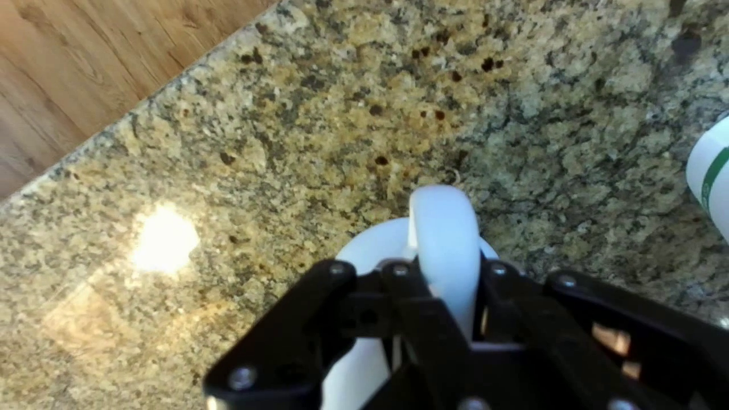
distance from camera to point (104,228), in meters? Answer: 0.327 m.
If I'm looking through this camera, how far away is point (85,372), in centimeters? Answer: 44.2 cm.
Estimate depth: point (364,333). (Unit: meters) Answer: 0.121 m.
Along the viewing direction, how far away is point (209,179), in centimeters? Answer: 28.6 cm.
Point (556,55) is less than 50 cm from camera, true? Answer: Yes.
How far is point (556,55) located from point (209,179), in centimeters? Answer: 22.4 cm.
